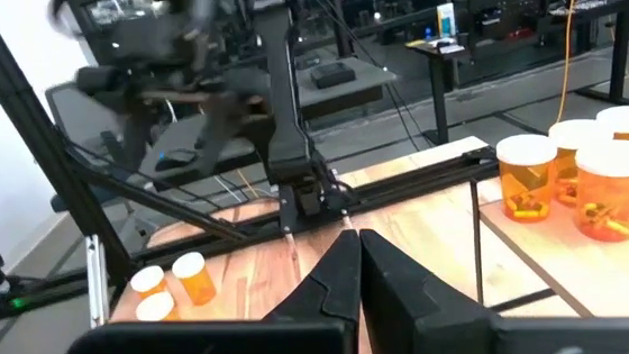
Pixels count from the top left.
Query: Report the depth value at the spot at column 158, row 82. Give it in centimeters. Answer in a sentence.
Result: From the viewpoint of this photo, the spot at column 158, row 82 is 35.9 cm away.
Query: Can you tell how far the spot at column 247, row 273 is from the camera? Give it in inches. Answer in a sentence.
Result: Looking through the camera, the spot at column 247, row 273 is about 23.4 in away.
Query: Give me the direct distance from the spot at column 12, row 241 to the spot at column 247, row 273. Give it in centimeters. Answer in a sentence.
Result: The distance from the spot at column 12, row 241 to the spot at column 247, row 273 is 269.7 cm.
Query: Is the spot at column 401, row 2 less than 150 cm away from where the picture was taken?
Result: no
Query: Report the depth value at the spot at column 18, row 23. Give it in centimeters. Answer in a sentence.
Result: The spot at column 18, row 23 sits 262.0 cm from the camera.
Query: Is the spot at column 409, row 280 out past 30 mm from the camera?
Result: yes
